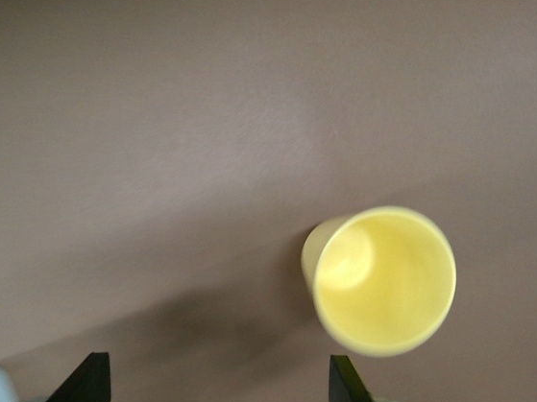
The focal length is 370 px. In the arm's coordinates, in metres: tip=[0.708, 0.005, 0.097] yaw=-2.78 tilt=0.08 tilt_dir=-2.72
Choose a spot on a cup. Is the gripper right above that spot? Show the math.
Cup: pixel (379, 264)
Going straight down, the gripper lands at: (218, 293)
Offset right in the picture ≈ 0.116 m
Offset up in the picture ≈ 0.020 m
Picture right, in the arm's axes = (cos(yaw), sin(yaw)) = (cos(-2.78), sin(-2.78)) = (-0.935, -0.354)
Picture up, in the arm's axes = (-sin(yaw), cos(yaw)) = (0.354, -0.935)
Move = offset right × picture right + offset up × picture up = 0.116 × (-0.935, -0.354) + 0.020 × (0.354, -0.935) = (-0.101, -0.060) m
Goal = tip + move = (0.708, 0.005) + (-0.101, -0.060) = (0.607, -0.055) m
Distance to move = √((-0.101)² + (-0.060)²) = 0.117 m
Lined up (within 0.02 m)? 0.117 ≥ 0.02, so no
